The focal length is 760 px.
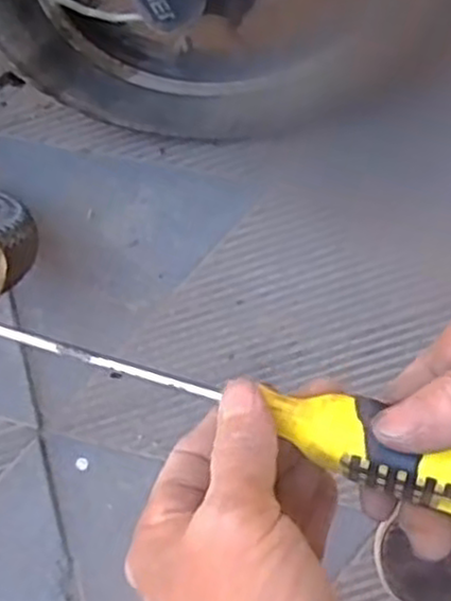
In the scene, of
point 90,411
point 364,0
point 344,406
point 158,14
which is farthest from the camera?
point 90,411

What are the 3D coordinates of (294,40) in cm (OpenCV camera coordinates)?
(5.5, -20.6, 59.7)

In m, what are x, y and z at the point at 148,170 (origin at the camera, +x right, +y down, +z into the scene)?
(-0.070, -0.118, 0.682)

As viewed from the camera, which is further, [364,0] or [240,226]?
[240,226]

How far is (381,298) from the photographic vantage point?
63.5 cm

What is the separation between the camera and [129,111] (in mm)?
621

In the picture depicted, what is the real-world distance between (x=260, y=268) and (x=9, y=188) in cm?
23.6

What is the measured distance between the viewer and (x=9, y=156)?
0.686 meters

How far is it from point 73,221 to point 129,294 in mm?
85

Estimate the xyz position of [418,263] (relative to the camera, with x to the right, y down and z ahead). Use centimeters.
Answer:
(16.4, -3.2, 64.1)

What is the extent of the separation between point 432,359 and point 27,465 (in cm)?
42.3

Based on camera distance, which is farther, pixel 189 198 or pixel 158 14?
pixel 189 198

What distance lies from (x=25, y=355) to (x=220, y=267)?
18.0 centimetres

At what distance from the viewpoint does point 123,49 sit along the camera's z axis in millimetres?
593

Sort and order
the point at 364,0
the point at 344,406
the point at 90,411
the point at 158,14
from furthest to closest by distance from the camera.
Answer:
the point at 90,411, the point at 364,0, the point at 158,14, the point at 344,406

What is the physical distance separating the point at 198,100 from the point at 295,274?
0.168 m

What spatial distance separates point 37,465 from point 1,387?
72 mm

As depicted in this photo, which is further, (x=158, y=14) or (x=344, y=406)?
(x=158, y=14)

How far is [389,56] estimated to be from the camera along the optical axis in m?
0.598

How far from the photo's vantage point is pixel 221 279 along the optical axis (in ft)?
2.137

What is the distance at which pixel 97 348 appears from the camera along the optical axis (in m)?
0.634

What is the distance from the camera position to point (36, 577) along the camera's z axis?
587mm

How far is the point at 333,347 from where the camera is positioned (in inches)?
24.66
